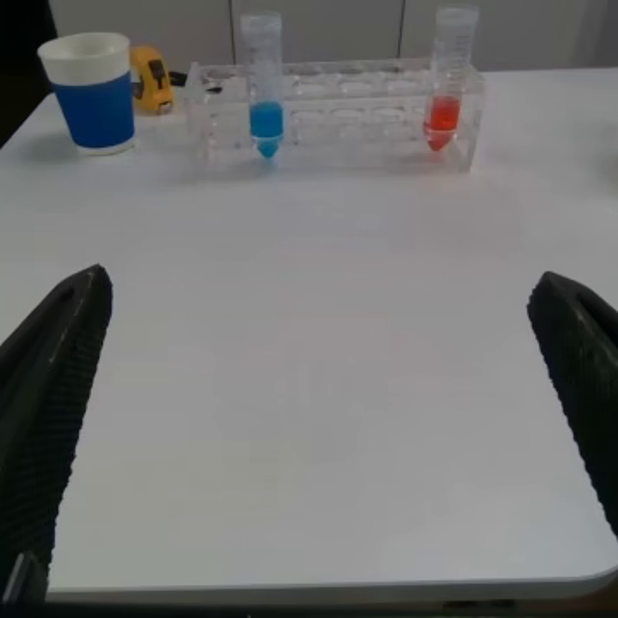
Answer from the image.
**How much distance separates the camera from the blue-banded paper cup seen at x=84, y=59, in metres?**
0.45 m

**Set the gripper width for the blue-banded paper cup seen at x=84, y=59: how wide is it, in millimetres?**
61 mm

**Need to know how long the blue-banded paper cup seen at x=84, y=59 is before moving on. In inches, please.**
4 in

